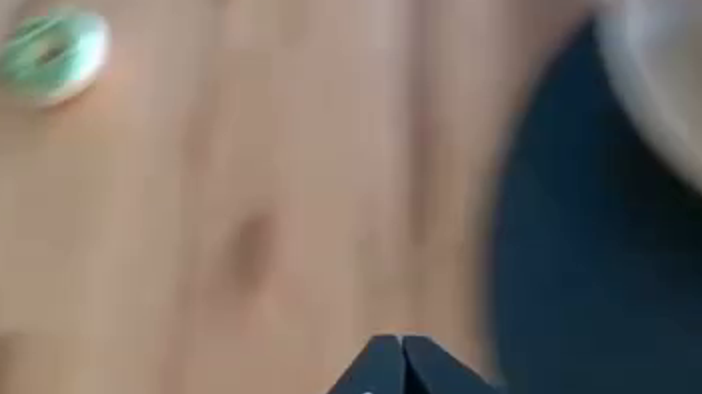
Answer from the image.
- How far from the camera would you say the surface at (425, 23) is? A rough figure will do. Reply in plain English.
- Looks like 0.32 m.
- Of the two, the surface at (467, 215) and the surface at (323, 31), which is closest to the camera? Reply in plain English.
- It's the surface at (467, 215).
- how far apart the surface at (413, 129) and the surface at (191, 17)
A rough figure will do. Reply in plain English.
- I get 0.13 m.
- The surface at (413, 129) — depth? A rough figure will do. Reply in plain English.
- It's about 0.29 m away.
- If I'm looking through this camera, how far away is the surface at (37, 315)? A rough figure will do. Reply in plain English.
- Approximately 0.27 m.
